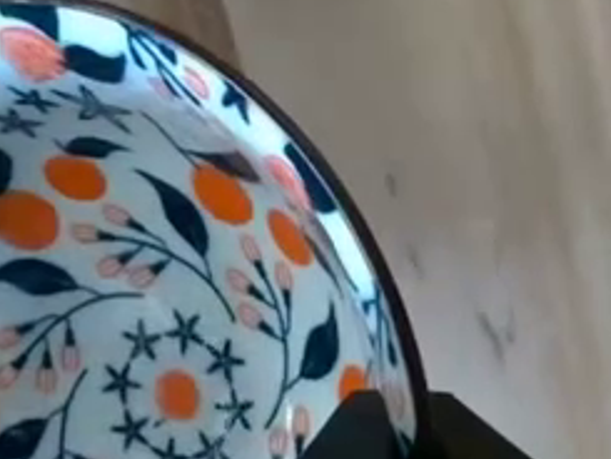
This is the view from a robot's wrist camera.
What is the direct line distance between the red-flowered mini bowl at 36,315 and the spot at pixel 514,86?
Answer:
A straight line from the red-flowered mini bowl at 36,315 to the spot at pixel 514,86 would be 107 millimeters long.
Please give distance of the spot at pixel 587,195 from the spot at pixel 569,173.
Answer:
distance from the spot at pixel 587,195 to the spot at pixel 569,173 is roughly 6 millimeters
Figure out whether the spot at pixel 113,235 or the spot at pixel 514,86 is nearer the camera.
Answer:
Looking at the spot at pixel 514,86 and the spot at pixel 113,235, the camera sits closer to the spot at pixel 113,235.
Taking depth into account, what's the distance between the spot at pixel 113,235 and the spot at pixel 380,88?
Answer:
The vector from the spot at pixel 113,235 to the spot at pixel 380,88 has a length of 64 millimeters.
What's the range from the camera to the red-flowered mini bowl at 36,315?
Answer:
The z-distance from the camera to the red-flowered mini bowl at 36,315 is 153 millimeters.
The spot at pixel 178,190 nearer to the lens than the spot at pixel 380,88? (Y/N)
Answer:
Y
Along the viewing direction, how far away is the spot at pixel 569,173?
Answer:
From where the picture was taken, the spot at pixel 569,173 is about 174 millimeters away.
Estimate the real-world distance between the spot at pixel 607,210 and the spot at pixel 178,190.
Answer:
Going straight from the spot at pixel 607,210 to the spot at pixel 178,190 covers 96 millimeters.
